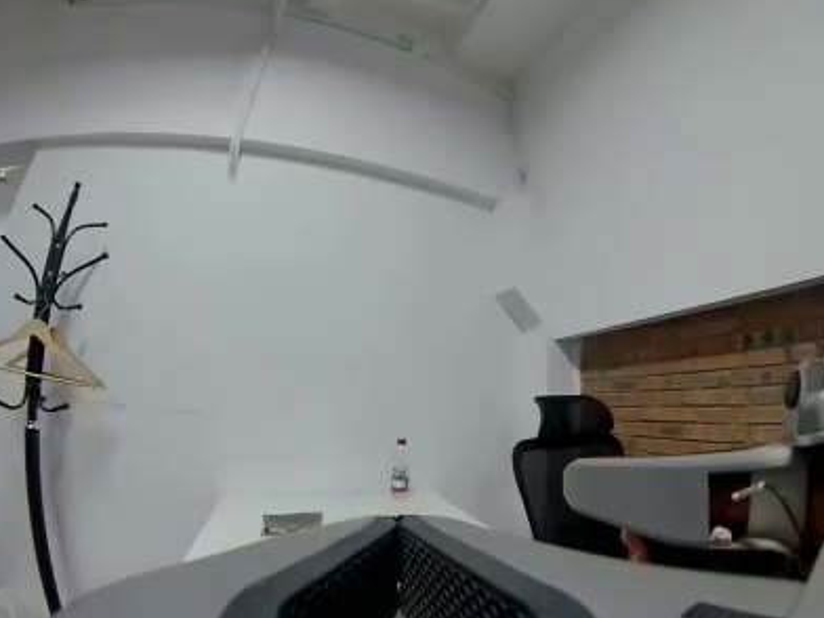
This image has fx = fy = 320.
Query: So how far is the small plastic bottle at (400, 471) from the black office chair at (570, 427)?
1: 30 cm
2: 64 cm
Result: 2
